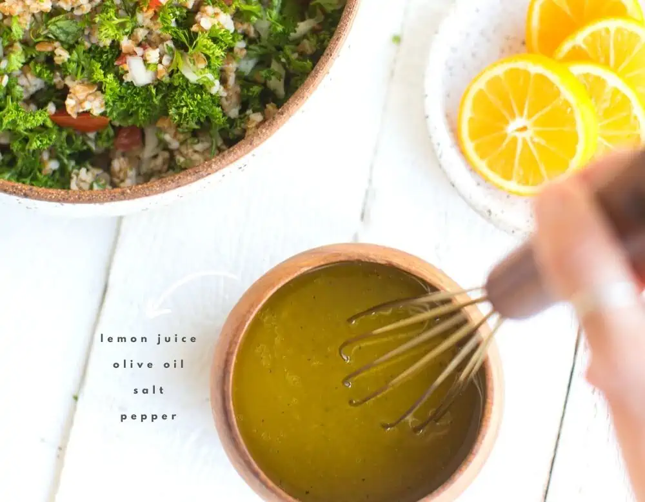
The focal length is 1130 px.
straight-line distance the diced tomato located at 80,121 to the whisk wire located at 408,322 (cm): 15
the diced tomato located at 80,121 z distance from camera (cm): 46
